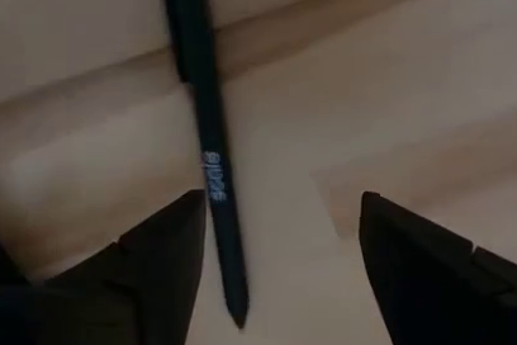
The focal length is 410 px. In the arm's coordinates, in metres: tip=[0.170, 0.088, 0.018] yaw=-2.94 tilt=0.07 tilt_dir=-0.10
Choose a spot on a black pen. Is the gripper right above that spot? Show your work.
Black pen: at (207, 154)
Going straight down, the gripper lands at: (287, 164)
Offset right in the picture ~ -0.026 m
Offset up in the picture ~ 0.005 m
Picture right, in the arm's axes = (cos(yaw), sin(yaw)) = (cos(-2.94), sin(-2.94)) = (-0.980, -0.200)
Picture up, in the arm's axes = (-sin(yaw), cos(yaw)) = (0.200, -0.980)
Move = offset right * picture right + offset up * picture up = -0.026 * (-0.980, -0.200) + 0.005 * (0.200, -0.980) = (0.026, 0.000) m
Goal = tip + move = (0.170, 0.088) + (0.026, 0.000) = (0.196, 0.088) m
Distance to move = sqrt(0.026**2 + 0.000**2) = 0.026 m
Lined up (within 0.02 m)? 0.026 >= 0.02, so no
